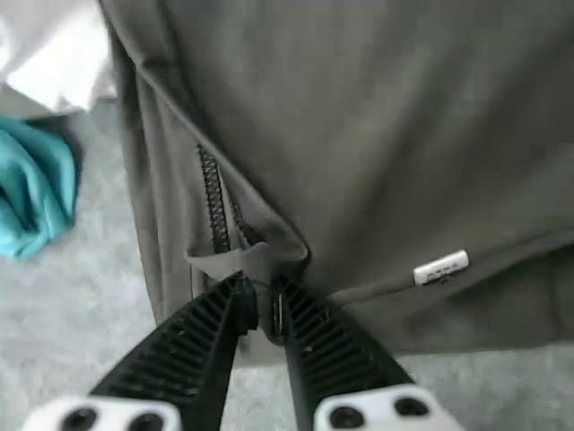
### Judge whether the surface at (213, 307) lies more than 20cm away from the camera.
nope

